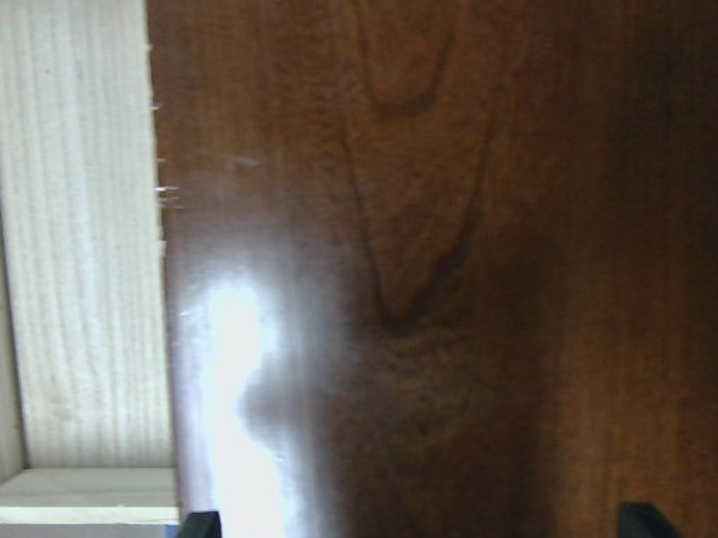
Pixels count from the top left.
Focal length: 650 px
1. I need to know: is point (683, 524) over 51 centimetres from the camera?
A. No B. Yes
A
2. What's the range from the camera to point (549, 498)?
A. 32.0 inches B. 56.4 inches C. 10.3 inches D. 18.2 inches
C
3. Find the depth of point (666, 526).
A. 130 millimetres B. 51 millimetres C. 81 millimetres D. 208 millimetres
A
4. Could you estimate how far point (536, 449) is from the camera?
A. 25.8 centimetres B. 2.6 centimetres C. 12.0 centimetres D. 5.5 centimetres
A
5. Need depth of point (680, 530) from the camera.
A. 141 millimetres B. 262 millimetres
B
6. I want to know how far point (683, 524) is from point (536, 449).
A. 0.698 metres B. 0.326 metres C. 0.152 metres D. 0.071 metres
D
